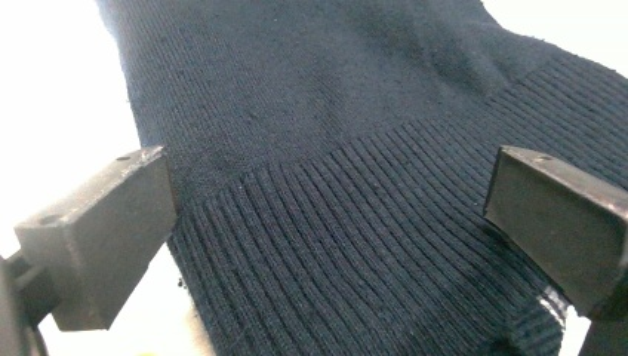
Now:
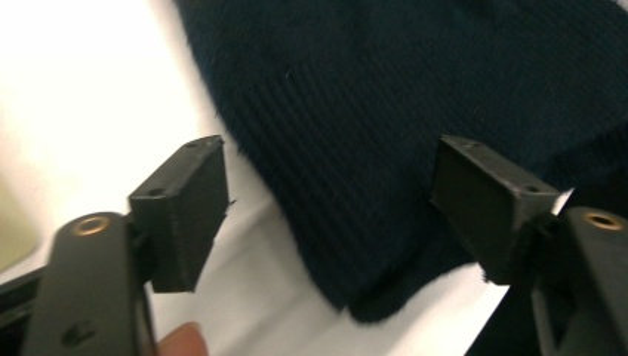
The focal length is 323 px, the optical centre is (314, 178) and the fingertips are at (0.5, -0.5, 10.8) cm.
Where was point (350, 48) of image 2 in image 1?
[322, 141]
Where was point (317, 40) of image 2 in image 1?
[282, 137]
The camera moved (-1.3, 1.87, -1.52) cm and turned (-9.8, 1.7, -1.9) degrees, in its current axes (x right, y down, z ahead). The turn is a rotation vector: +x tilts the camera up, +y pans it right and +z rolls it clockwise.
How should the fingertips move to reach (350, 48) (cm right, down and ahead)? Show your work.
Same point in image 1: (322, 141)
Lens distortion: small
With the camera's turn undone = (322, 141) rotated by (9.8, -1.7, 1.9) degrees = (315, 84)
Disparity in y = 84 - 48 = 36 px
Pixels from centre = 84 - 178 = -94 px
Depth = (focal length × move down - pixels from centre × move ahead) / disparity = (323 × 1.87 - (-94) × (-1.52)) / 36 = (604.01 - 142.88) / 36 = 461.13 / 36 = 12.8 cm
Right of the camera = (x - centre x) × depth / focal length = (350 - 314) × 12.8 / 323 = 1.4 cm
Down from the camera = (y - centre y) × depth / focal length = (48 - 178) × 12.8 / 323 = -5.2 cm
Offset = (right, down, depth) - fingertips = (1.4, -5.2, 12.8) - (0.5, -0.5, 10.8) = (0.9, -4.7, 2.0) cm
Between the fingers? no
